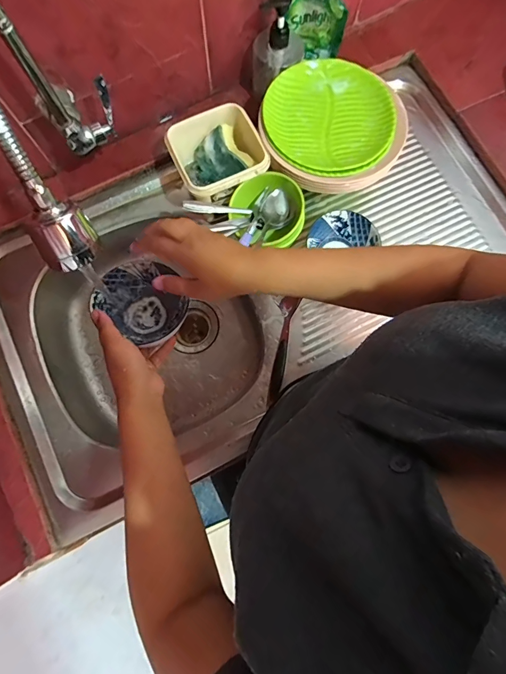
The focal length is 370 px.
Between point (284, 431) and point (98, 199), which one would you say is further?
point (98, 199)

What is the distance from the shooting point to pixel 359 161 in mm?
540

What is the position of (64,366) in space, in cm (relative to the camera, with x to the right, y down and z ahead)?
(-32.8, 5.1, 64.5)

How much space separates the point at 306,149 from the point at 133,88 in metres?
0.277

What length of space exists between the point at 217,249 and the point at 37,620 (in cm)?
55.0

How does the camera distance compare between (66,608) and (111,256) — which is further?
(111,256)

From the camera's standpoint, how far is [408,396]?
8.66 inches

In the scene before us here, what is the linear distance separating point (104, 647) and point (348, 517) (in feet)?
1.961

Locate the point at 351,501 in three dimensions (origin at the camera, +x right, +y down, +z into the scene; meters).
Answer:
(0.053, 0.088, 0.199)

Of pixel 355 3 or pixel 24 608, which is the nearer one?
pixel 24 608

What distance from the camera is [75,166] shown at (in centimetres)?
62.2

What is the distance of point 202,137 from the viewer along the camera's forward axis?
59.2 centimetres

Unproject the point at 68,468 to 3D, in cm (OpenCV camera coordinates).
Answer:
(-27.2, 19.5, 54.8)

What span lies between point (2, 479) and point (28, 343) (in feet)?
0.663

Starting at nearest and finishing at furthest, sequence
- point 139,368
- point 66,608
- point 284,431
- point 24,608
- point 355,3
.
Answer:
point 284,431 < point 139,368 < point 24,608 < point 66,608 < point 355,3

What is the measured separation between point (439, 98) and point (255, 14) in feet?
1.154

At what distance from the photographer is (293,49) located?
58.2 cm

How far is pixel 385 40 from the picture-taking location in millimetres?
665

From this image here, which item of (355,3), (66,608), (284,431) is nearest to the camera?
(284,431)

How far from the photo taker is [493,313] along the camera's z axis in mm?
235

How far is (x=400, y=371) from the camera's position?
23.4 cm

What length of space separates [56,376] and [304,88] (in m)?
0.603

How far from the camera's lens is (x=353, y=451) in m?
0.221
